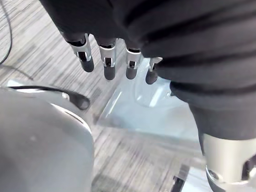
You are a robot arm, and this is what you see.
The estimated depth of the striped carpet seen at 43,50 from the camera is 56.6 cm.
Straight-line distance, point 85,74 to point 71,16: 55.6 cm.
Between point 220,139 and point 61,131, the one that lies farther from the camera is point 61,131.
The distance separating the striped carpet seen at 43,50 and point 116,178 is roughly 59.8 cm.
Point 163,47 has a depth from the camera of 5.8 cm.
Given point 116,178 and point 71,16, the farther one from the lens is point 116,178.
Point 159,69 has a depth from the camera of 7.1 cm.
Between point 163,47 and point 159,69, the distance is 1.5 cm.
